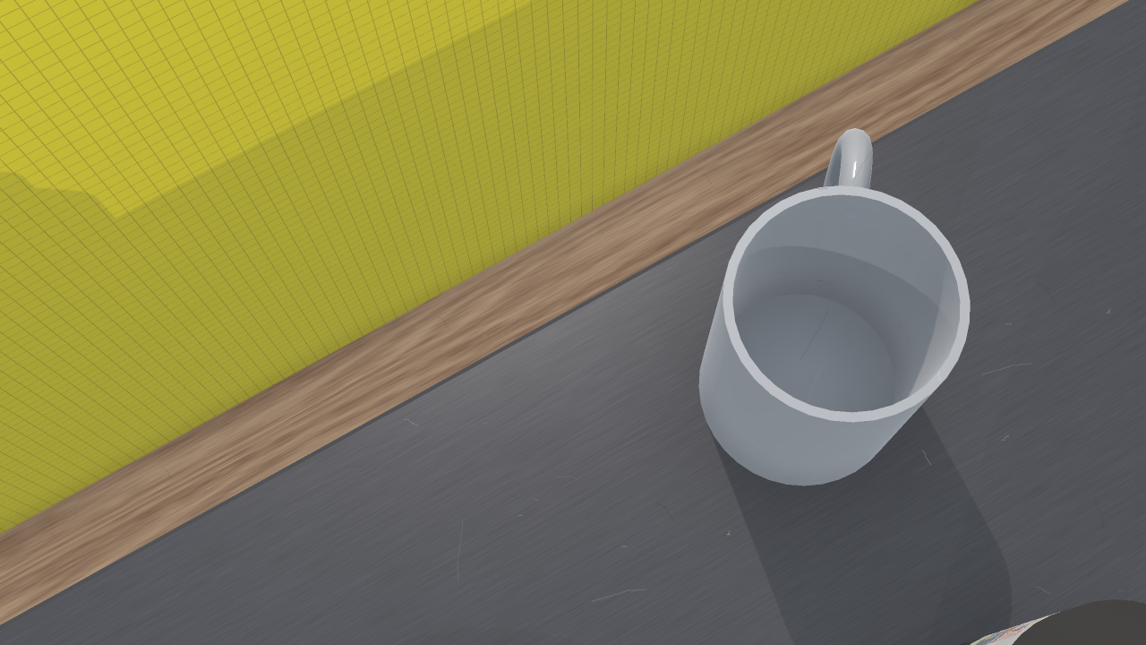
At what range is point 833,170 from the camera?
54.1 centimetres

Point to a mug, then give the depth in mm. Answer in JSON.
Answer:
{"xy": [831, 327], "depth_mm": 576}

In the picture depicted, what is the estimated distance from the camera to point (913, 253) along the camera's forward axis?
1.626 ft

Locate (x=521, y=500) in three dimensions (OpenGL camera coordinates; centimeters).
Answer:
(-1.9, -6.5, -56.3)

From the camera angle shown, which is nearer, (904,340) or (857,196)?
(857,196)

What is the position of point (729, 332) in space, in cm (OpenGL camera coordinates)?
(4.7, -0.3, -46.7)

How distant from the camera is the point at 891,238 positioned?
49.9cm

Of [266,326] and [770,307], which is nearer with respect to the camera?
[770,307]

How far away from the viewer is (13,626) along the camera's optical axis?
21.76 inches

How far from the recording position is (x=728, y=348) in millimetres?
475

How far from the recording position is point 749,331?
576mm

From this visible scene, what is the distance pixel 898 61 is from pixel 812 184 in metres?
0.90

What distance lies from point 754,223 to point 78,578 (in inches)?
39.69

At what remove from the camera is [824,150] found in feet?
4.68

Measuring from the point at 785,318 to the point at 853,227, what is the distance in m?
0.08

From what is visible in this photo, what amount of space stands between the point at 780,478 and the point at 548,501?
0.276ft

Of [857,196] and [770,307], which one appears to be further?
[770,307]

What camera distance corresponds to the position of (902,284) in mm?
521
